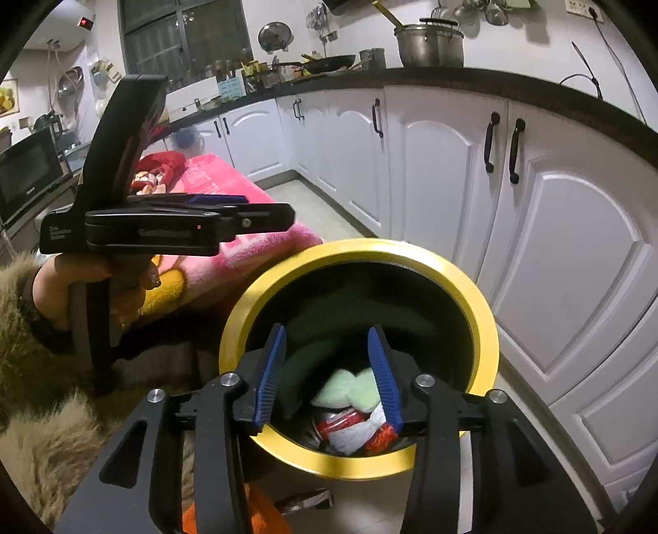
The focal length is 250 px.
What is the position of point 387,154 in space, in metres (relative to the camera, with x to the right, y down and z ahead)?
(0.187, -0.358, 0.707)

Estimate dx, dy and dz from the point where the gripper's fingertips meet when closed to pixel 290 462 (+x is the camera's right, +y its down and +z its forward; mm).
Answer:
(-27, 99, 9)

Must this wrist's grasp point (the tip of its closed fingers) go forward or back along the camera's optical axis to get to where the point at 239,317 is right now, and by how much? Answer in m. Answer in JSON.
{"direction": "forward", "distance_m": 0.128}

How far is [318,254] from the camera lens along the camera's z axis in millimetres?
319

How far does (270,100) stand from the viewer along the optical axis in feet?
4.690

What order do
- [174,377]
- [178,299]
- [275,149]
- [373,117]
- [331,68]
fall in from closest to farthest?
[174,377], [178,299], [373,117], [331,68], [275,149]

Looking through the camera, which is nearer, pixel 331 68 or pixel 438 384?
pixel 438 384

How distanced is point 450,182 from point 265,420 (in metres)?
0.609

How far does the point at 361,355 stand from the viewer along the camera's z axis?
1.427ft

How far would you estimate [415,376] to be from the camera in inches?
3.25

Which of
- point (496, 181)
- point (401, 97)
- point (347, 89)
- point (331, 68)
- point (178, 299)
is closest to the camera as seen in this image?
point (178, 299)

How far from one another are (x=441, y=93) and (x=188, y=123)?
158.1cm

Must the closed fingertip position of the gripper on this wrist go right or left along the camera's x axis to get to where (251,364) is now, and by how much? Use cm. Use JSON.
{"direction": "left", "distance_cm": 3.1}

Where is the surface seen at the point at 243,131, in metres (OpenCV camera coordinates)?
(-0.574, -0.955, 1.483)

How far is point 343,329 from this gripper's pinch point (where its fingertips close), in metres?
0.267

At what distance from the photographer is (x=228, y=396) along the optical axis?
6.9 centimetres

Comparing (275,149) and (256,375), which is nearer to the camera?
(256,375)

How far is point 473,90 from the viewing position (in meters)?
0.330

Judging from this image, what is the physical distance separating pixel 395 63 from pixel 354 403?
4.781ft

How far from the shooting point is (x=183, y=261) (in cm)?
26.6

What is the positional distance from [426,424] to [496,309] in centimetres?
61.3

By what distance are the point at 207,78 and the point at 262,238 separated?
224.3 centimetres

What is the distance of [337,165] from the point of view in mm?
1086

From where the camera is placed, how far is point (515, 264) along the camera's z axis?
16.90 inches

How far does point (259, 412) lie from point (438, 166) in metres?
0.629

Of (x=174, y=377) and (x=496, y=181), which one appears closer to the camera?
(x=174, y=377)

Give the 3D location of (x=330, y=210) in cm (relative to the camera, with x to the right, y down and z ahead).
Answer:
(1.7, -34.5, 143.0)
